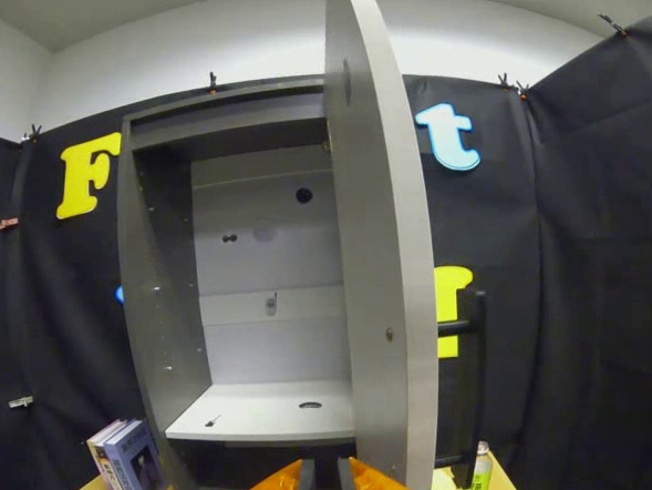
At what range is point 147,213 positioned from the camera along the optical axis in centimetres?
60.3

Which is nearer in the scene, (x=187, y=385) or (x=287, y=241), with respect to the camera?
(x=187, y=385)

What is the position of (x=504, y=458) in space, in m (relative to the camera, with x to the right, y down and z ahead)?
(0.630, 0.804, 0.928)

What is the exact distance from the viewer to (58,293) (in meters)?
0.843

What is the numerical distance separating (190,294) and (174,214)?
0.200 metres

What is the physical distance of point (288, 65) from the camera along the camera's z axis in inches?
43.83

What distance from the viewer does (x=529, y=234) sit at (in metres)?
0.996

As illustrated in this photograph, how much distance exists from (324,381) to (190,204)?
559 millimetres

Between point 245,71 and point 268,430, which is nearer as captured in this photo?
point 268,430

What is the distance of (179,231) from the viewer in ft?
2.413

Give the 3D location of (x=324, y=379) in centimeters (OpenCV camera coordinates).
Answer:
(-0.2, 34.0, 75.3)

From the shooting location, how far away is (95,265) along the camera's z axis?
2.895ft

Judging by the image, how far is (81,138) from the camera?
0.922 m

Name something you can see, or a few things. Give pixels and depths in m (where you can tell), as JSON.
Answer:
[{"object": "black bar handle", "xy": [480, 384]}, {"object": "shelf", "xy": [270, 409], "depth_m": 0.593}, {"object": "grey shoe cabinet", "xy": [158, 271], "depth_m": 0.616}, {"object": "small green bottle", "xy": [478, 487], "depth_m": 0.514}]

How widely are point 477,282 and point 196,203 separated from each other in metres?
0.794

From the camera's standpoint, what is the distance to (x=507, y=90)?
1051 mm

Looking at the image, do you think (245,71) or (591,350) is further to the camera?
(245,71)

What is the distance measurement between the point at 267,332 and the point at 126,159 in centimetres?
50.7
